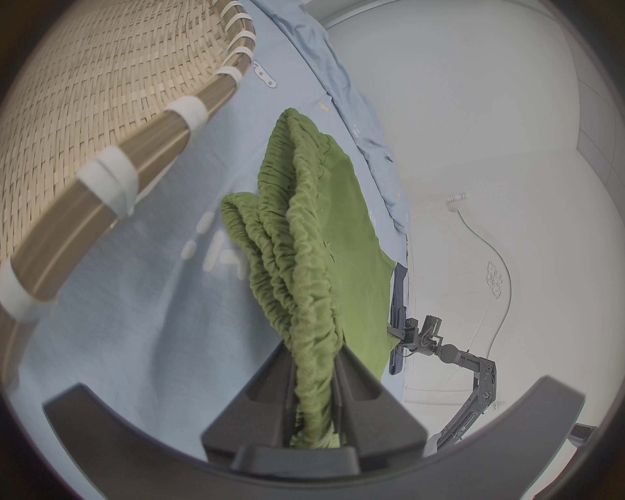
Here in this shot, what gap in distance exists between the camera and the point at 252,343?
114 mm

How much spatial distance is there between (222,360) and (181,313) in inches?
1.68

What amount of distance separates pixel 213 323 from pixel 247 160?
0.129 m

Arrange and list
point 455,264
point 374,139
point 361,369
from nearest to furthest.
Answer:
1. point 361,369
2. point 374,139
3. point 455,264

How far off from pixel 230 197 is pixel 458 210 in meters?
1.472

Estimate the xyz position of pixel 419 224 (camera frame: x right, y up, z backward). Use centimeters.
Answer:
(81.9, 20.2, -115.7)

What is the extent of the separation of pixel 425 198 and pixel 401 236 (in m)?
0.633

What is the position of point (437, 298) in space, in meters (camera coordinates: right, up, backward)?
(0.750, -0.284, -0.845)

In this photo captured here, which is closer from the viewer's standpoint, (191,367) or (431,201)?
(191,367)

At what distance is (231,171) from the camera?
116mm

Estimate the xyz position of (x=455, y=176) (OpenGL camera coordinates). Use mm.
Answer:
(1275, 662, -1146)

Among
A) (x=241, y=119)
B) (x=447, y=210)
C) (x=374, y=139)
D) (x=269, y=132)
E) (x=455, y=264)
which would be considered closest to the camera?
(x=241, y=119)

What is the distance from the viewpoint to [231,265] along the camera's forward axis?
0.111 metres

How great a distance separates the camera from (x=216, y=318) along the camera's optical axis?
0.313ft

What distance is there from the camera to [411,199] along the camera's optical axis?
131.5 centimetres

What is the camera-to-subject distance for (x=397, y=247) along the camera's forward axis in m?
0.765

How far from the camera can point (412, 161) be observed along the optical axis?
140.6cm

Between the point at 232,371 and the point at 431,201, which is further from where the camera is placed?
the point at 431,201

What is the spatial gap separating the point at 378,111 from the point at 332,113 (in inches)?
46.79

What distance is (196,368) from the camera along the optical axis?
77mm

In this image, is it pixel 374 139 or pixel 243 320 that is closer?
pixel 243 320

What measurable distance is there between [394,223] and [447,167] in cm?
119.1

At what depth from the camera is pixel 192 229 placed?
0.293 ft
